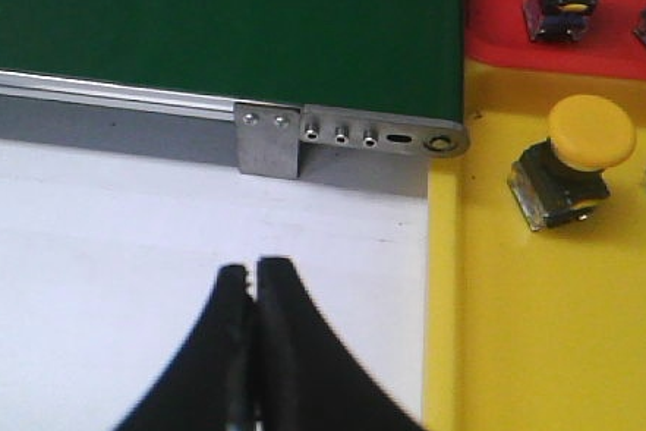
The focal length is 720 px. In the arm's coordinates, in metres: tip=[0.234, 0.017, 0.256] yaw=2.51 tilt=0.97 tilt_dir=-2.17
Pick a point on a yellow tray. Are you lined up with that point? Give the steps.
Yellow tray: at (573, 342)
Where the gripper would land if lowered straight down: below the image
Offset right in the image ~ 0.136 m
Offset up in the image ~ 0.072 m
Image right, in the arm's axes = (cos(yaw), sin(yaw)) = (cos(2.51), sin(2.51)) = (-0.807, 0.590)
Image up, in the arm's axes = (-sin(yaw), cos(yaw)) = (-0.590, -0.807)
Move = offset right * image right + offset up * image up = 0.136 * (-0.807, 0.590) + 0.072 * (-0.590, -0.807) = (-0.152, 0.022) m
Target = tip + move = (0.234, 0.017) + (-0.152, 0.022) = (0.082, 0.039) m
Length of the move = sqrt((-0.152)**2 + 0.022**2) = 0.154 m
Lined up (within 0.02 m)? 0.154 >= 0.02, so no
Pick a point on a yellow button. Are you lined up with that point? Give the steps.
Yellow button: at (591, 129)
Where the gripper would land if lowered straight down: below the image
Offset right in the image ~ 0.138 m
Offset up in the image ~ 0.141 m
Image right, in the arm's axes = (cos(yaw), sin(yaw)) = (cos(2.51), sin(2.51)) = (-0.807, 0.590)
Image up, in the arm's axes = (-sin(yaw), cos(yaw)) = (-0.590, -0.807)
Move = offset right * image right + offset up * image up = 0.138 * (-0.807, 0.590) + 0.141 * (-0.590, -0.807) = (-0.195, -0.032) m
Target = tip + move = (0.234, 0.017) + (-0.195, -0.032) = (0.039, -0.015) m
Length of the move = sqrt((-0.195)**2 + (-0.032)**2) = 0.198 m
Lined up (within 0.02 m)? 0.198 >= 0.02, so no
